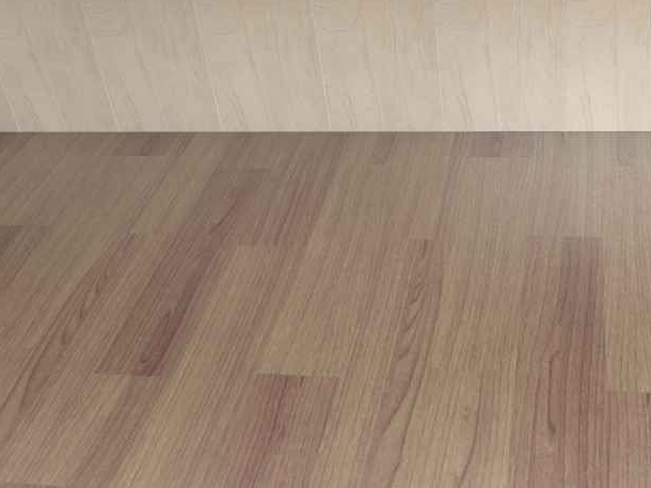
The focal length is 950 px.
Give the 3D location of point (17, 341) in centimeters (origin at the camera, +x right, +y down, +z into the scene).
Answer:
(-62, 20, 197)

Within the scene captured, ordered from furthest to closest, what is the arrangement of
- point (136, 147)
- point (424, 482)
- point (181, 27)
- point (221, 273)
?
point (136, 147) → point (181, 27) → point (221, 273) → point (424, 482)

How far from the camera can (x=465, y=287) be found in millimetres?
1914

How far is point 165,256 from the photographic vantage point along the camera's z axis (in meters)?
2.15

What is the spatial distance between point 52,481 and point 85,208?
0.87 meters

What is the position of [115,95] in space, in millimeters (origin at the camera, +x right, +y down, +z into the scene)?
(-565, -402, 2598)

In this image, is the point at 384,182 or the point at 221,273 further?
the point at 384,182

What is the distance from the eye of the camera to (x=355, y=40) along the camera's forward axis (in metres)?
2.34

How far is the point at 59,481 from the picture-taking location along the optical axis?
1.65 meters

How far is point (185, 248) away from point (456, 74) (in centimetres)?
79

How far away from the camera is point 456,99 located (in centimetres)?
238

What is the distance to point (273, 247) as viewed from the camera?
2120 millimetres

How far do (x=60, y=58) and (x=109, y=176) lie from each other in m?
0.37

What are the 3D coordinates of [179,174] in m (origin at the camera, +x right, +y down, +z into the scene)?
(-0.37, -0.18, 2.43)

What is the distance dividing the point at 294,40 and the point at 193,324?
2.71 feet

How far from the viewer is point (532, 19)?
2.20 metres

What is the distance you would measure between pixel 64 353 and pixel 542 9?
1.31 meters

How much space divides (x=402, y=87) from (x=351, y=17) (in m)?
0.22

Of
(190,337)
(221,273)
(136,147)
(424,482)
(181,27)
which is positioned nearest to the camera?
(424,482)

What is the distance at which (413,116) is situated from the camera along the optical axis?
2.43 metres

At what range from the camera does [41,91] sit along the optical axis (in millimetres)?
2644

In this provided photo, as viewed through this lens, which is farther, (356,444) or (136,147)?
(136,147)

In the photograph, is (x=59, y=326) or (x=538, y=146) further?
(x=538, y=146)
